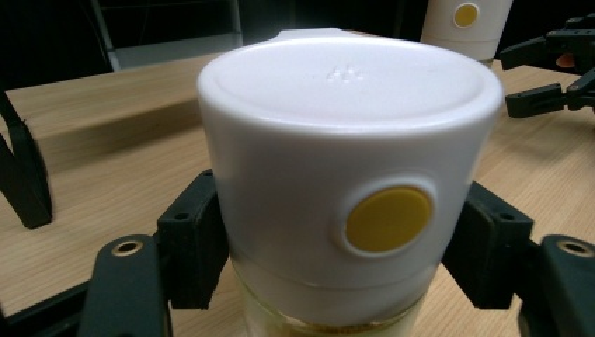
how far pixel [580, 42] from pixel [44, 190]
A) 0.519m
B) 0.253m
A) 0.519m
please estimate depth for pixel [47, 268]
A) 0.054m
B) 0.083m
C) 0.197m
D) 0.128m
C) 0.197m
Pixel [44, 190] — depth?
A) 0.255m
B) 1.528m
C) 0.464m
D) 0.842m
A) 0.255m
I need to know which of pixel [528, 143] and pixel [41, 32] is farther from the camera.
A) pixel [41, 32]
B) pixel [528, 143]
A) pixel [41, 32]
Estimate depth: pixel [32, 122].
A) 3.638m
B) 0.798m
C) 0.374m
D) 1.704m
C) 0.374m
